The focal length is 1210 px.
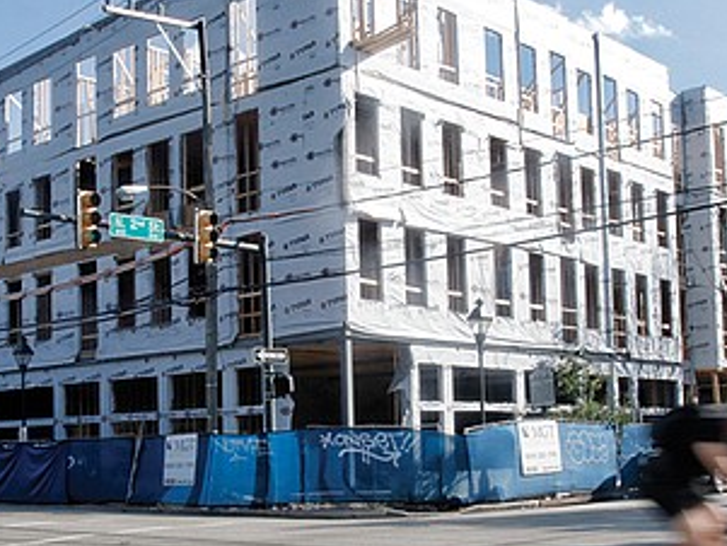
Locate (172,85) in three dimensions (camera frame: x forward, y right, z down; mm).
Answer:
(36204, -5759, -5660)

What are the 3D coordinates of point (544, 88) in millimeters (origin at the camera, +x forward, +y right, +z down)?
(40822, 5952, -6112)

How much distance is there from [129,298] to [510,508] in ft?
54.8

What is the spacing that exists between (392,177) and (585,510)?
12.6 metres

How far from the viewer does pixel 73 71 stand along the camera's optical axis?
132 ft

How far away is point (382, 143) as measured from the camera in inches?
1297

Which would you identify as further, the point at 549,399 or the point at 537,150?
the point at 537,150

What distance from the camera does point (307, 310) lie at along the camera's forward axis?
3185 centimetres

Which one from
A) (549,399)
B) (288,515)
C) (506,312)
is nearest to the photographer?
(288,515)

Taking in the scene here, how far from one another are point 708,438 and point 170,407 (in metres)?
29.9

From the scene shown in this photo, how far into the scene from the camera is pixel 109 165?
3783 cm

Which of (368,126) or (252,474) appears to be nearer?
(252,474)

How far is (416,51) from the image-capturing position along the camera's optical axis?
3479cm

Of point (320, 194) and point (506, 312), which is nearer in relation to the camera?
point (320, 194)

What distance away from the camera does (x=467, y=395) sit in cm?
3651

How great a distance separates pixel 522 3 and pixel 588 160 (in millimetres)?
6548

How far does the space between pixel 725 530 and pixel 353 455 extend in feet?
61.2

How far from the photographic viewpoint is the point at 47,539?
18573 millimetres

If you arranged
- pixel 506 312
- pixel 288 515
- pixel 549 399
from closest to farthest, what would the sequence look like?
pixel 288 515
pixel 549 399
pixel 506 312

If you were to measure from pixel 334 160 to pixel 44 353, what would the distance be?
14.4 m

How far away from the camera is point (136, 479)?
2864 centimetres

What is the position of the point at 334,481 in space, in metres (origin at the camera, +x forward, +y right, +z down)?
(25.72, -0.62, 4.46)

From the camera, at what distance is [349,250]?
103 ft
